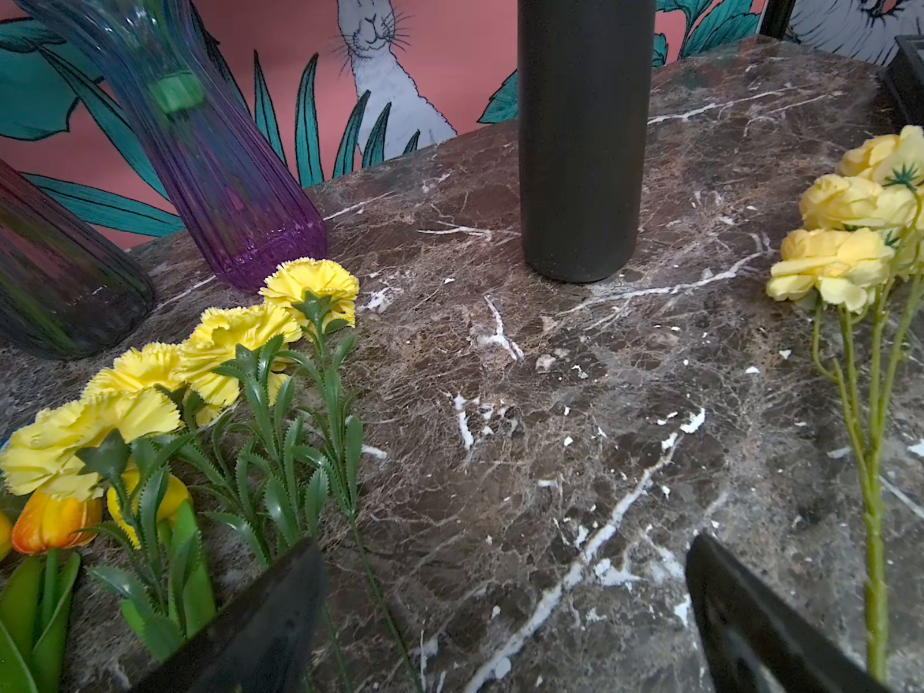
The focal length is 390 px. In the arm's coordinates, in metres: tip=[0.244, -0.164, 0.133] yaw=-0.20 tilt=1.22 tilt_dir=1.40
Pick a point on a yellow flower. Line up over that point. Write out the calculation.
Yellow flower: at (320, 278)
Going straight down, the gripper lands at: (526, 635)
Gap right in the image ~ -0.143 m
Gap up in the image ~ 0.202 m
Image right, in the arm's axes = (cos(yaw), sin(yaw)) = (cos(-0.20), sin(-0.20)) = (0.980, -0.199)
Image up, in the arm's axes = (-sin(yaw), cos(yaw)) = (0.199, 0.980)
Move = gap right * image right + gap up * image up = -0.143 * (0.980, -0.199) + 0.202 * (0.199, 0.980) = (-0.100, 0.226) m
Goal = tip + move = (0.244, -0.164) + (-0.100, 0.226) = (0.144, 0.062) m
Distance to move = sqrt((-0.100)**2 + 0.226**2) = 0.247 m
Lined up before the move (within 0.02 m)? 0.247 >= 0.02, so no
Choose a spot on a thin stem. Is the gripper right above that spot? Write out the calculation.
Thin stem: at (374, 583)
Going straight down, the gripper lands at: (526, 635)
Gap right in the image ~ -0.080 m
Gap up in the image ~ 0.023 m
Image right, in the arm's axes = (cos(yaw), sin(yaw)) = (cos(-0.20), sin(-0.20)) = (0.980, -0.199)
Image up, in the arm's axes = (-sin(yaw), cos(yaw)) = (0.199, 0.980)
Move = gap right * image right + gap up * image up = -0.080 * (0.980, -0.199) + 0.023 * (0.199, 0.980) = (-0.074, 0.038) m
Goal = tip + move = (0.244, -0.164) + (-0.074, 0.038) = (0.170, -0.126) m
Distance to move = sqrt((-0.074)**2 + 0.038**2) = 0.083 m
Lined up (within 0.02 m)? 0.083 >= 0.02, so no
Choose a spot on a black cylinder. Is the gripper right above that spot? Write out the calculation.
Black cylinder: at (586, 41)
Going straight down, the gripper lands at: (526, 635)
Gap right in the image ~ 0.052 m
Gap up in the image ~ 0.228 m
Image right, in the arm's axes = (cos(yaw), sin(yaw)) = (cos(-0.20), sin(-0.20)) = (0.980, -0.199)
Image up, in the arm's axes = (-sin(yaw), cos(yaw)) = (0.199, 0.980)
Move = gap right * image right + gap up * image up = 0.052 * (0.980, -0.199) + 0.228 * (0.199, 0.980) = (0.096, 0.213) m
Goal = tip + move = (0.244, -0.164) + (0.096, 0.213) = (0.340, 0.049) m
Distance to move = sqrt(0.096**2 + 0.213**2) = 0.234 m
Lined up (within 0.02 m)? 0.234 >= 0.02, so no
